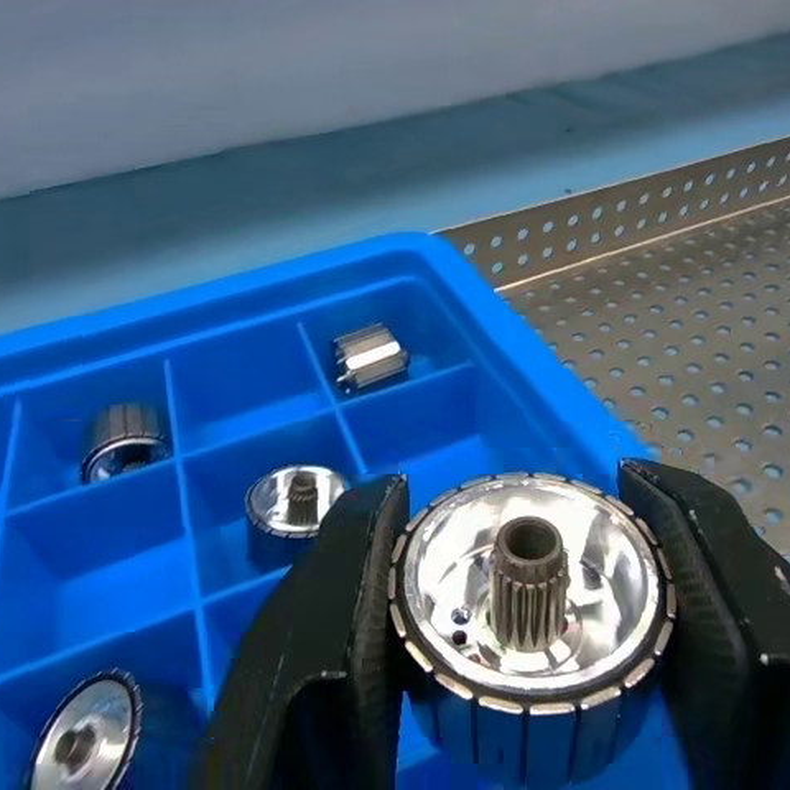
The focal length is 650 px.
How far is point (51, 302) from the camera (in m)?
0.34
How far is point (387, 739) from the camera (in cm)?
7.3
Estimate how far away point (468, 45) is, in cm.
48.6
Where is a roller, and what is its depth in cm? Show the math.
Position in the image: (529, 618)
Endpoints: (395, 630), (672, 630)
Apparent size = 672 − 395 = 277 px
Real size ≈ 3.3 cm
Depth = focal length × real size / apparent size = 650 × 3.3 / 277 = 7.7 cm
